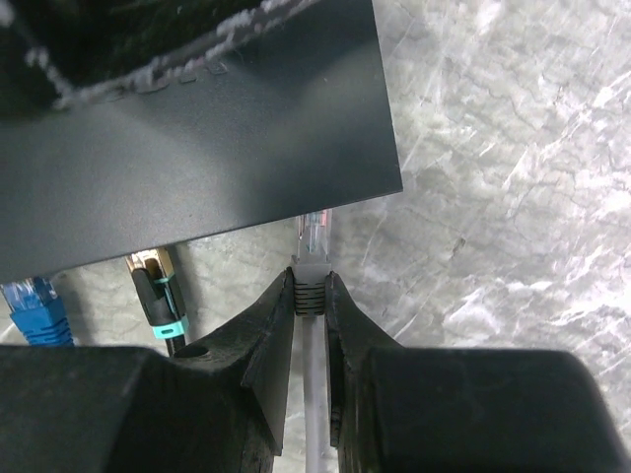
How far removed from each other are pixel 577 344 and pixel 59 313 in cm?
21.1

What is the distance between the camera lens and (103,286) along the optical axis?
0.15 m

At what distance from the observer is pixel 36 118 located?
0.12 m

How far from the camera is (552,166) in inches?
5.77

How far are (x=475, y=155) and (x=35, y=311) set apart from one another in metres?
0.17

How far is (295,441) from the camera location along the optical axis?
0.17 m

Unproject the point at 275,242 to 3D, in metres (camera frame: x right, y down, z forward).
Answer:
(-0.018, 0.003, 0.147)

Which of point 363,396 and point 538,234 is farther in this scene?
point 538,234

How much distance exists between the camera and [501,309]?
0.531 ft

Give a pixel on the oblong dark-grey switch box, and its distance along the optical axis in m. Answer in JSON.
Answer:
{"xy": [197, 148], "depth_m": 0.117}

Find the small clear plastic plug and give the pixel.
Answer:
[314,229]

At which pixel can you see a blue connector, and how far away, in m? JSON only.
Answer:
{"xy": [35, 301], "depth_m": 0.132}

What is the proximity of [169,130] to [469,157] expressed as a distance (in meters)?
0.10

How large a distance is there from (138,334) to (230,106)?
0.324ft

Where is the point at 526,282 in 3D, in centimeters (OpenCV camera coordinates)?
(8.4, 2.0, 15.9)

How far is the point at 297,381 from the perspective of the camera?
0.17 meters

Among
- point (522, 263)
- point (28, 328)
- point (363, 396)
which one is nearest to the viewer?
point (363, 396)

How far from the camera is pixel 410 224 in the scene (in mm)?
149

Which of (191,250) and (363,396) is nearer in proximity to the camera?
(363,396)

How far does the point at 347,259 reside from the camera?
151mm
